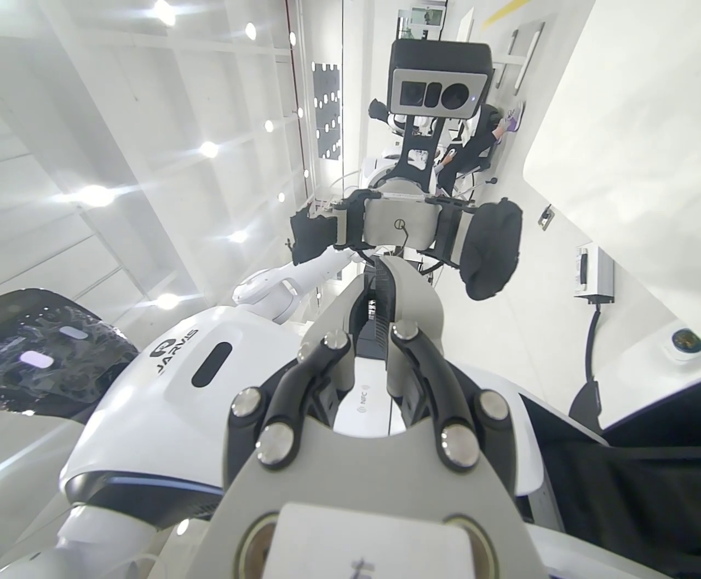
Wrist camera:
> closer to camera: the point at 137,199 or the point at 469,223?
The point at 469,223
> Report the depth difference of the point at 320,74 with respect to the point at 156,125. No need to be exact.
Approx. 2.5 metres
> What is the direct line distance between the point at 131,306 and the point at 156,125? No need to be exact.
Approx. 2.9 metres
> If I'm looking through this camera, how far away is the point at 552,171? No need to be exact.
Approx. 0.5 metres
